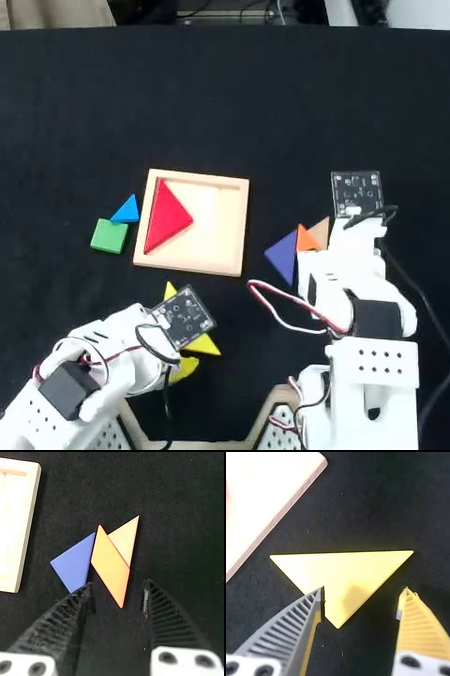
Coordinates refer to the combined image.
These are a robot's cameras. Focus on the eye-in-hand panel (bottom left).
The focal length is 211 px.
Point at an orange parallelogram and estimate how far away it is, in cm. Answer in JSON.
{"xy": [110, 564], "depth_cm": 18.5}
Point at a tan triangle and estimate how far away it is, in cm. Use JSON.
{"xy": [126, 538], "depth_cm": 18.8}
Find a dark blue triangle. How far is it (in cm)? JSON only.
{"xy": [74, 562], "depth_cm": 18.4}
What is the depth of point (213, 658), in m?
0.076
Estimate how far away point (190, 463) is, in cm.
20.9
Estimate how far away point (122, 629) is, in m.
0.186
